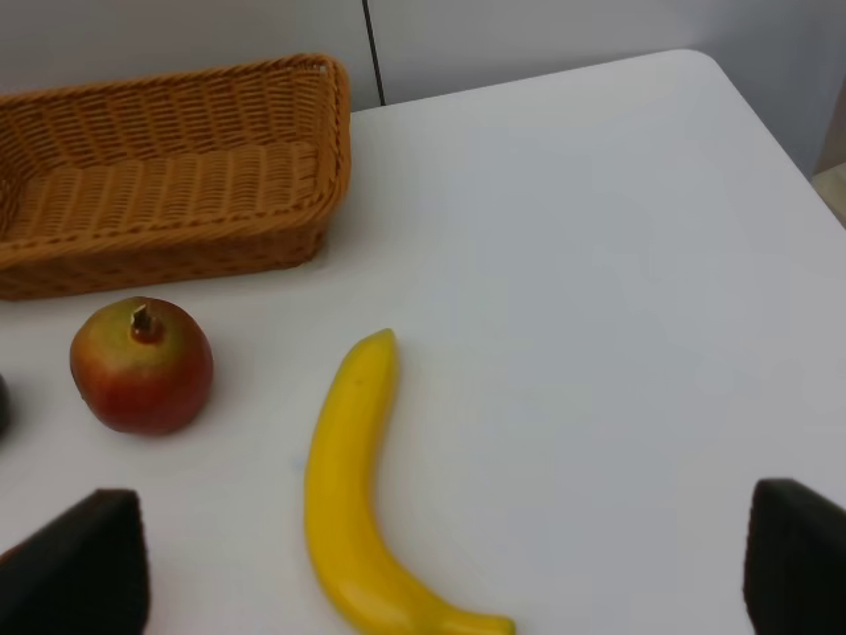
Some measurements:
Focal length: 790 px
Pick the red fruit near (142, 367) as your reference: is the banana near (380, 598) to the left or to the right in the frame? Right
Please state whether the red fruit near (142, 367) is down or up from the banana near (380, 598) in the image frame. Up
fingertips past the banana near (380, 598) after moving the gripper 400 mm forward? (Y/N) Y
